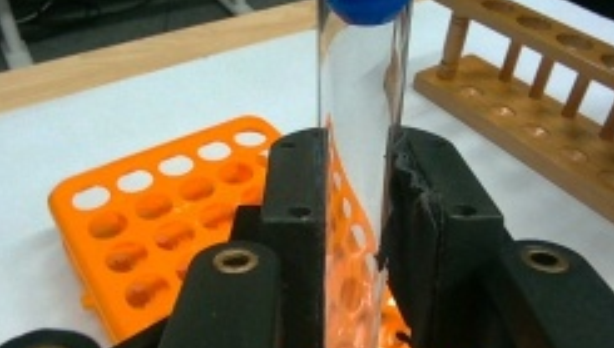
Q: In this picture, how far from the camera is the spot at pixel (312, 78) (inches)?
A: about 17.5 inches
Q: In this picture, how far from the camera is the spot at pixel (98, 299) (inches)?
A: about 8.7 inches
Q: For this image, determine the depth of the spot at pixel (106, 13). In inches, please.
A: about 75.0 inches
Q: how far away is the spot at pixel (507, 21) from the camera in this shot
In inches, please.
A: about 13.9 inches
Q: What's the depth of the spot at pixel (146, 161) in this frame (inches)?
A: about 11.1 inches
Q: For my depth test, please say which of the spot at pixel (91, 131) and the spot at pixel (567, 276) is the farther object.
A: the spot at pixel (91, 131)
